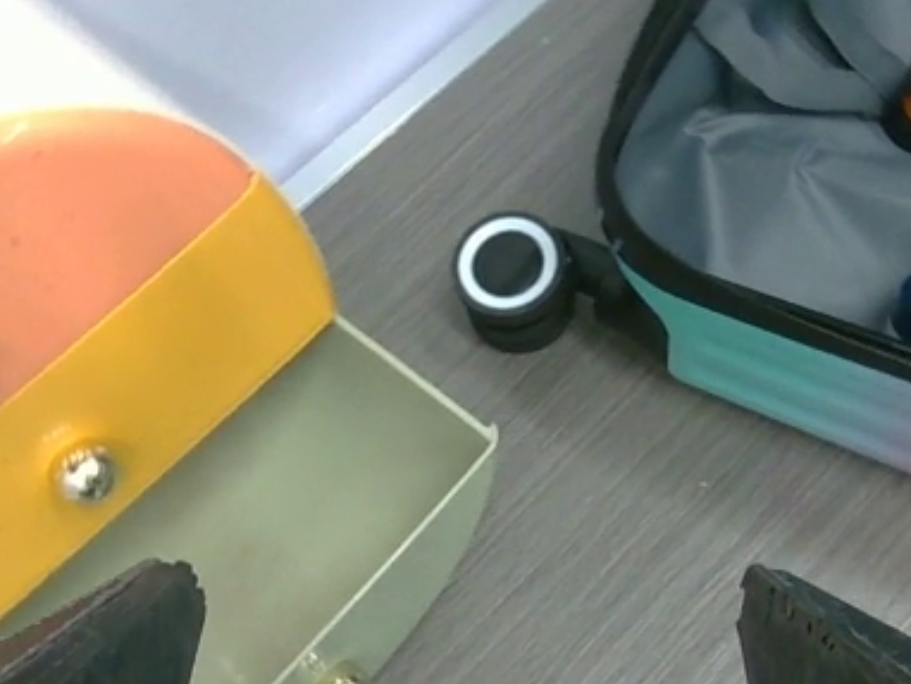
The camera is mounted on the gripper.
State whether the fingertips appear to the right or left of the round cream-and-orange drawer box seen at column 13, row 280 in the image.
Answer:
Right
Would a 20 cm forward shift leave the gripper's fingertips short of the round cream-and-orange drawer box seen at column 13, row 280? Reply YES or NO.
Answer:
NO
